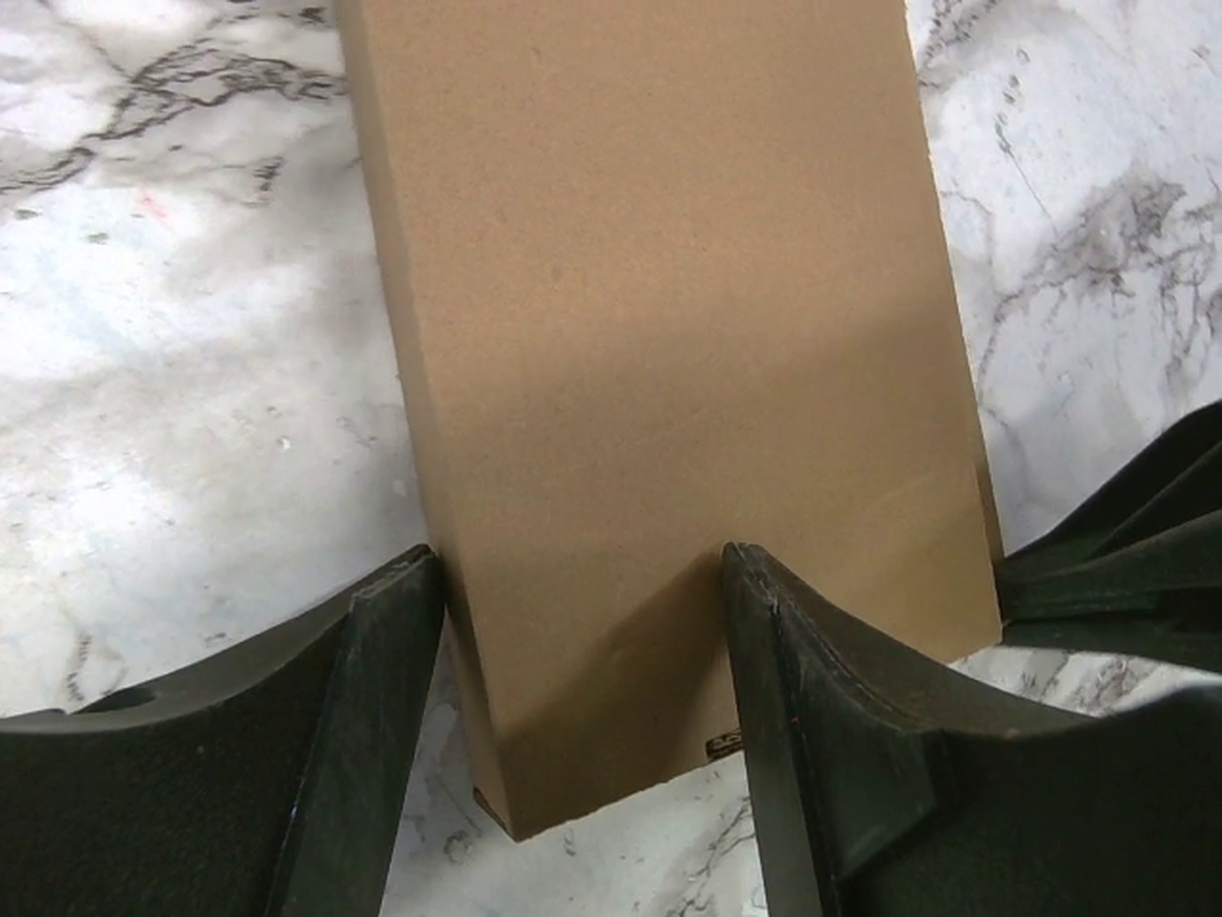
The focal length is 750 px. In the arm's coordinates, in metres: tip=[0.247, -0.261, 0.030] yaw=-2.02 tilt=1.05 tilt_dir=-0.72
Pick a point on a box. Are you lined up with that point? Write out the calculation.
Box: pixel (663, 249)
Spot straight below the gripper: (581, 561)
Gap right in the image ≈ 0.011 m
Gap up in the image ≈ 0.061 m
Image right, in the arm's axes = (cos(yaw), sin(yaw)) = (cos(-2.02), sin(-2.02)) = (-0.434, -0.901)
Image up, in the arm's axes = (-sin(yaw), cos(yaw)) = (0.901, -0.434)
Move = gap right · image right + gap up · image up = 0.011 · (-0.434, -0.901) + 0.061 · (0.901, -0.434) = (0.050, -0.036) m
Target = tip + move = (0.247, -0.261) + (0.050, -0.036) = (0.297, -0.297) m
Distance to move = √(0.050² + (-0.036)²) = 0.062 m
Lined up (within 0.02 m)? 0.062 ≥ 0.02, so no
